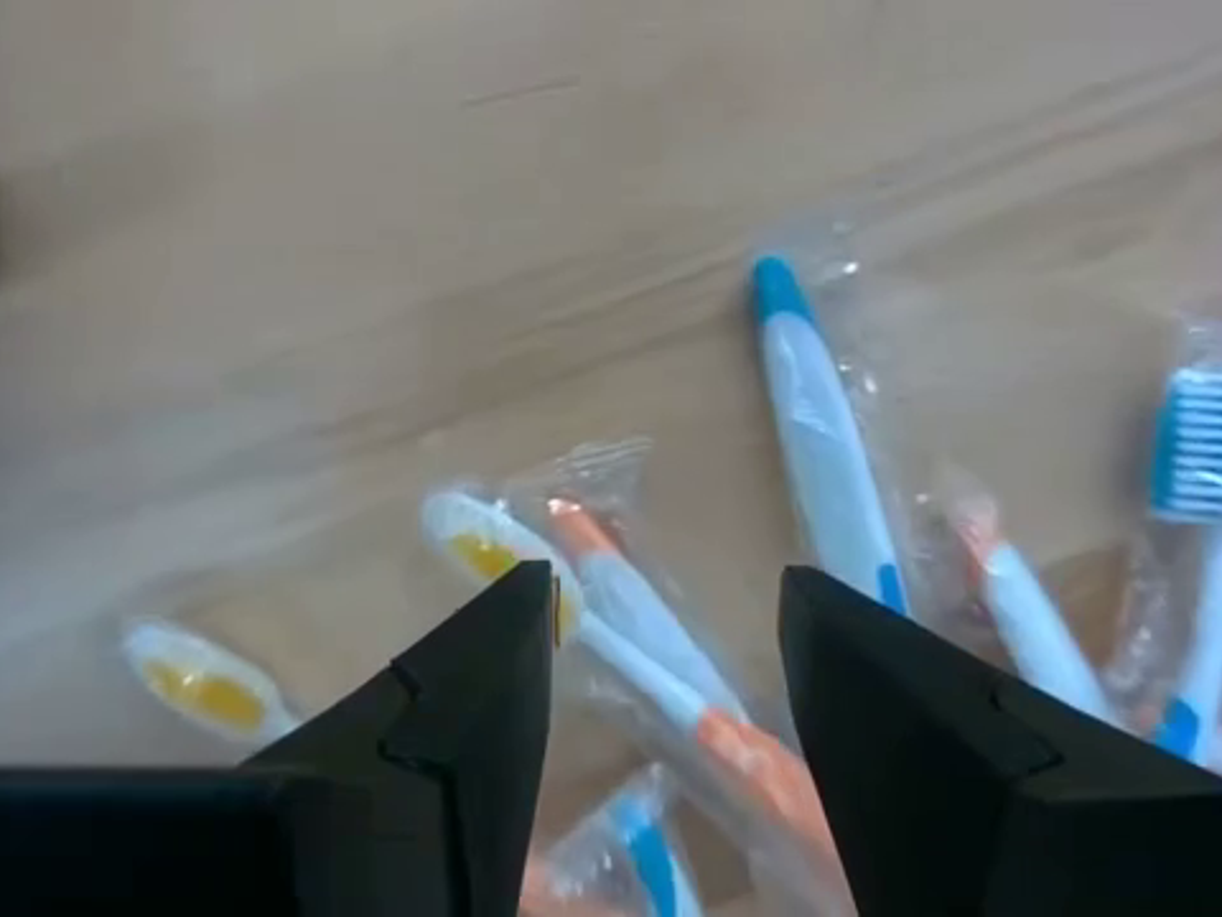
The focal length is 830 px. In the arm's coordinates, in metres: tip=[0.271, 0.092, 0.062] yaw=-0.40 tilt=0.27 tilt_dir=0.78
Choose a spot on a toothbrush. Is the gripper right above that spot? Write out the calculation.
Toothbrush: at (826, 459)
Where the gripper would land: (611, 536)
Offset right in the picture ≈ 0.039 m
Offset up in the picture ≈ 0.015 m
Picture right, in the arm's axes = (cos(yaw), sin(yaw)) = (cos(-0.40), sin(-0.40)) = (0.921, -0.389)
Picture up, in the arm's axes = (-sin(yaw), cos(yaw)) = (0.389, 0.921)
Move = offset right × picture right + offset up × picture up = 0.039 × (0.921, -0.389) + 0.015 × (0.389, 0.921) = (0.042, -0.001) m
Target = tip + move = (0.271, 0.092) + (0.042, -0.001) = (0.313, 0.091) m
Distance to move = √(0.042² + (-0.001)²) = 0.042 m
Lined up (within 0.02 m)? 0.042 ≥ 0.02, so no
